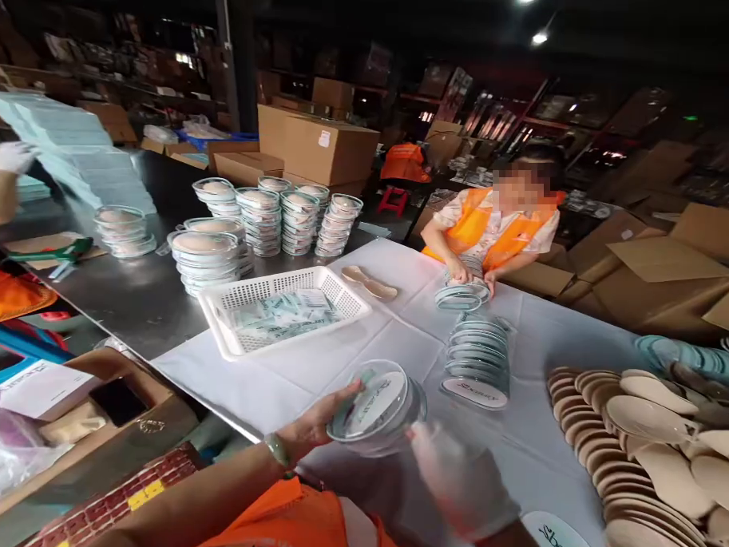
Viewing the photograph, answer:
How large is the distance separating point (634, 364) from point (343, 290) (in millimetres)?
1170

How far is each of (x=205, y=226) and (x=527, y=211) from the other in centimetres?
115.9

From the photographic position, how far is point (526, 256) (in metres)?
1.085

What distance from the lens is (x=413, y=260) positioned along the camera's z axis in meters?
1.264

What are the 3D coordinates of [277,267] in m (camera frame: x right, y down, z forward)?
(-0.416, -0.039, 1.199)

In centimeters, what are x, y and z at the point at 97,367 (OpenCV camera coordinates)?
(-89.4, 41.6, 82.1)

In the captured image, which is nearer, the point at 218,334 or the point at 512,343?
the point at 218,334

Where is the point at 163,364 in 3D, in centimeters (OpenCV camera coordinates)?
(-50.5, 30.5, 62.1)

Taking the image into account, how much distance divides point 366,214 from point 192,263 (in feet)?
12.822

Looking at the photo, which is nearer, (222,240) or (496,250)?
(222,240)

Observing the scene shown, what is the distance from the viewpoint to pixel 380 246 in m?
1.312

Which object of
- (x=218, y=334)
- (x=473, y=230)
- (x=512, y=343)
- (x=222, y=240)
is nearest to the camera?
(x=218, y=334)

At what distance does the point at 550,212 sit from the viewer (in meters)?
0.992

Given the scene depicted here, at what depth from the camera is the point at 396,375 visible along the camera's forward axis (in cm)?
42.7

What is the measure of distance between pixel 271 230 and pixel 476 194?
0.837 m

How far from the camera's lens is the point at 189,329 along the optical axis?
726 mm

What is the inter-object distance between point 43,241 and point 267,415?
1259 millimetres

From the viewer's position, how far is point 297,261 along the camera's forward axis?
117.7 cm

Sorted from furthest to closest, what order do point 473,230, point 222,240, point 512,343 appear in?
point 473,230 → point 512,343 → point 222,240

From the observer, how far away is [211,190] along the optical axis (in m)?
0.961

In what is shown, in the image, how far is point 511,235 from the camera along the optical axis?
1059 millimetres

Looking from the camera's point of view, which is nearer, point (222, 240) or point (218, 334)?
point (218, 334)

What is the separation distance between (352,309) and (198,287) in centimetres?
48.3
